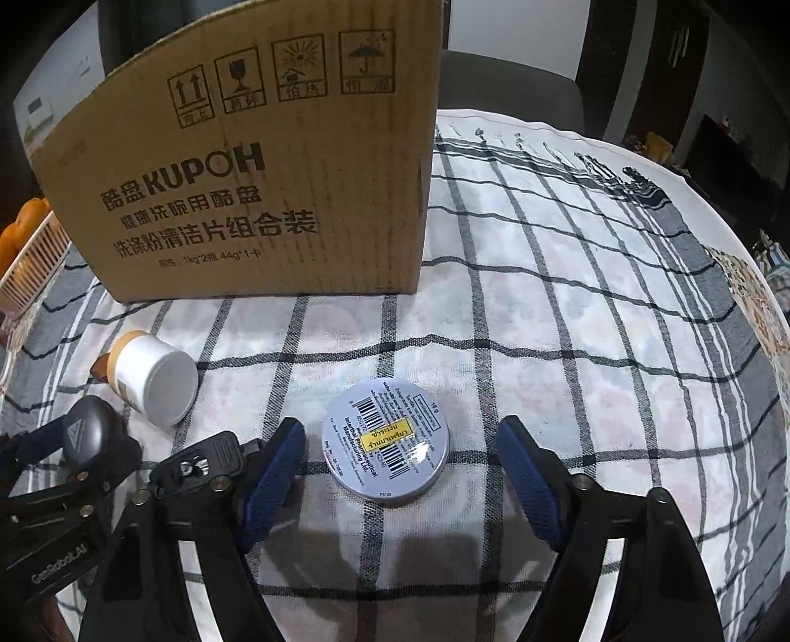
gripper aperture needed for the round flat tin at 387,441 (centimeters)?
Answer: About 4.7 cm.
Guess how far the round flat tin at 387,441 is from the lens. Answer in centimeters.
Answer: About 10.8 cm.
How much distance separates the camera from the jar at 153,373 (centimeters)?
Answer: About 10.1 cm.
